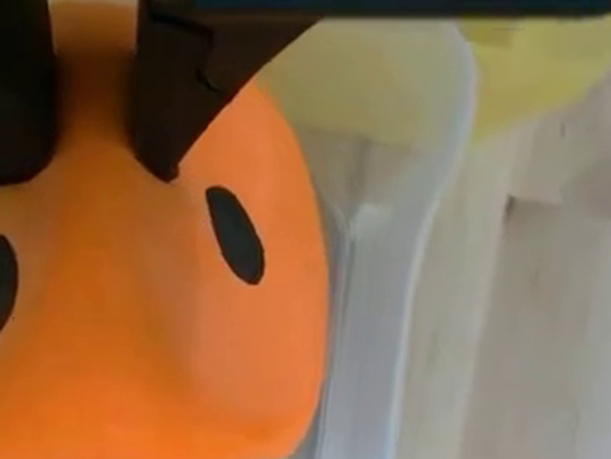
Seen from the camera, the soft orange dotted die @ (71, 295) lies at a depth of 79 millimeters.
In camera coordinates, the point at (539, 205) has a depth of 194 millimeters.
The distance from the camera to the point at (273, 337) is 100 millimeters.
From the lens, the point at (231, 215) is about 100 millimeters away.
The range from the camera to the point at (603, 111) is 202 millimeters.
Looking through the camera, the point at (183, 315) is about 86 millimeters away.
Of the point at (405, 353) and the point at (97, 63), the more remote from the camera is the point at (405, 353).
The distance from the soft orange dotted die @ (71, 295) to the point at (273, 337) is 33 millimeters.
